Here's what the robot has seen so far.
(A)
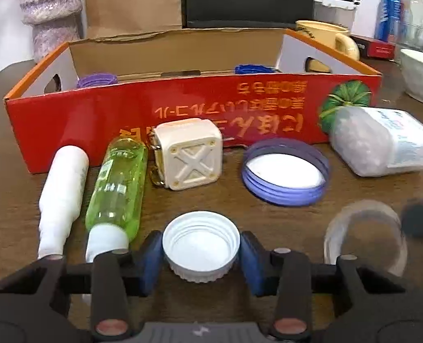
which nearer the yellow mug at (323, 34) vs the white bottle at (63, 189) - The white bottle.
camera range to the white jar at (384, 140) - 21 cm.
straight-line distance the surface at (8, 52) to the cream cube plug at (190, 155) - 68 cm.
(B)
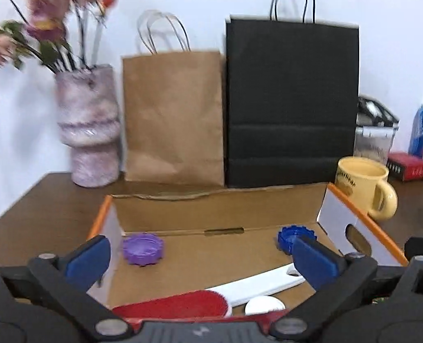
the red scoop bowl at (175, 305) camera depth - 26 cm.
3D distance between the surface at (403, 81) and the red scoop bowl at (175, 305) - 70 cm.
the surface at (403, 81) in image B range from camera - 61 cm.
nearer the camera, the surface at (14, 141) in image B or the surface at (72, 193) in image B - The surface at (72, 193) in image B.
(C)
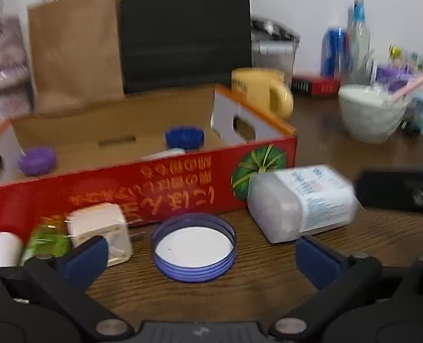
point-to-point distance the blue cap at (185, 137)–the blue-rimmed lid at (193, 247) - 20 cm.
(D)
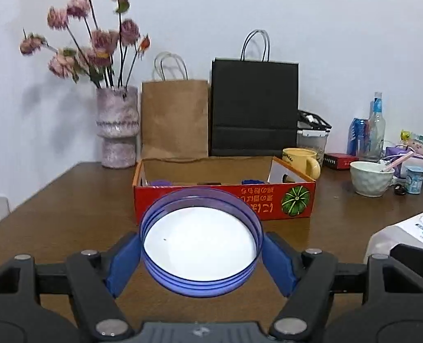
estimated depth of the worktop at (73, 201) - 59 cm.
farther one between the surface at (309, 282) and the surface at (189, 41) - The surface at (189, 41).
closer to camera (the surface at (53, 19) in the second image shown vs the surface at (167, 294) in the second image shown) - The surface at (167, 294) in the second image shown.
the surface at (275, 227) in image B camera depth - 45 cm.
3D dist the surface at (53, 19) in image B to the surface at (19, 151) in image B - 42 cm.
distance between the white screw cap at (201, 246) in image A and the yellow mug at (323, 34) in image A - 43 cm.
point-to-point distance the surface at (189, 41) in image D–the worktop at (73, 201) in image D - 60 cm.
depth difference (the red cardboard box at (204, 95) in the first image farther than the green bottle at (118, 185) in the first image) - 4 cm.
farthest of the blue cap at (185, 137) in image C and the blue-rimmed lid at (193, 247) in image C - The blue cap.
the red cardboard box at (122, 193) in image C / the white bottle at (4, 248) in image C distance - 11 cm.
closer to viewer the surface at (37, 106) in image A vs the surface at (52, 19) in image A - The surface at (37, 106) in image A.
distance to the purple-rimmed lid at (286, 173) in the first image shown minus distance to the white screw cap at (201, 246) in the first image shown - 8 cm.
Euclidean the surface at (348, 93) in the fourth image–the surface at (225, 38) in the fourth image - 46 cm.
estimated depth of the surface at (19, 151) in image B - 67 cm.
